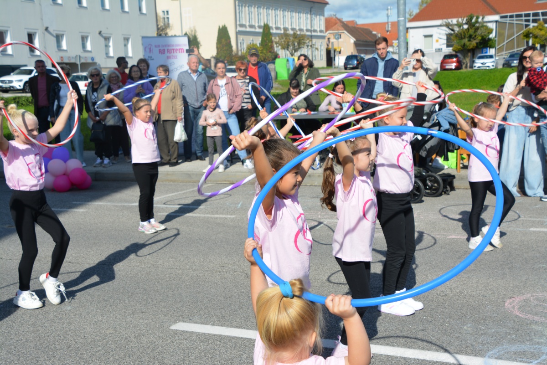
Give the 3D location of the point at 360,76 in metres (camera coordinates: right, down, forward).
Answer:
(0.74, -0.90, 4.64)

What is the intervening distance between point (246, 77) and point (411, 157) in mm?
8076

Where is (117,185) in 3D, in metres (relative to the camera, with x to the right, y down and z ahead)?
(-3.36, 0.07, 11.70)

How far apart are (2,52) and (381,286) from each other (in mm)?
45075

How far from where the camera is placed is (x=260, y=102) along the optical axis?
40.5 ft

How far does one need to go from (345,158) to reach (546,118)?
628cm

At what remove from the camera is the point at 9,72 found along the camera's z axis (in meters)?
44.1

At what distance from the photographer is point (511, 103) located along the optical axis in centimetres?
877

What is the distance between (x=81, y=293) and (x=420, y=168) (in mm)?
6048

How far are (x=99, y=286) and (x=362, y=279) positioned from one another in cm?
308

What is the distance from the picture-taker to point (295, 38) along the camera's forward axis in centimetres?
7581

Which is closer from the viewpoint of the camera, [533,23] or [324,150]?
[324,150]

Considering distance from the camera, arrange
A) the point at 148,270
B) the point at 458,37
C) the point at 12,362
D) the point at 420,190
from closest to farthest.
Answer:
1. the point at 12,362
2. the point at 148,270
3. the point at 420,190
4. the point at 458,37

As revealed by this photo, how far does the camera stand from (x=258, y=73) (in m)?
13.1

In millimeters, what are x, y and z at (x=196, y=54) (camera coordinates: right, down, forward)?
(-1997, -3300, 14039)

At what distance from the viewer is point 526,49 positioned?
8398 millimetres

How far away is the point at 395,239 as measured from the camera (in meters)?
4.63

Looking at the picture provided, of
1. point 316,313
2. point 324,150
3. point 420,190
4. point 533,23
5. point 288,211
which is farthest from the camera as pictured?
point 533,23

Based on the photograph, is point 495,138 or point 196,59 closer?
point 495,138

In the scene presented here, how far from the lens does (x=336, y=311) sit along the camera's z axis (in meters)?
2.26

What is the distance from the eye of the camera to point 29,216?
527 cm

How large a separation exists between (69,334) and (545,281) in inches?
176

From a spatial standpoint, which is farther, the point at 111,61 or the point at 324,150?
the point at 111,61
